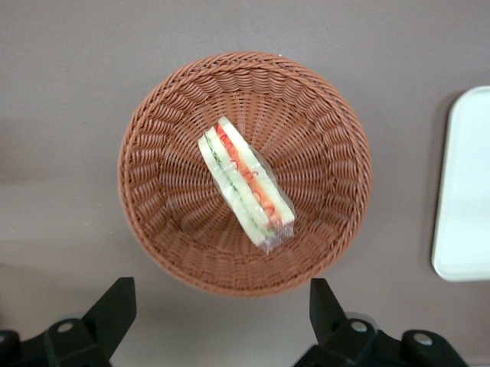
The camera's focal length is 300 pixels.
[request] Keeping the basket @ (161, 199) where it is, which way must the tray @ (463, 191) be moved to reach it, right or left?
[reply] Left
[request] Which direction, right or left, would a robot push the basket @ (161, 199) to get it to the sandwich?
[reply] Right
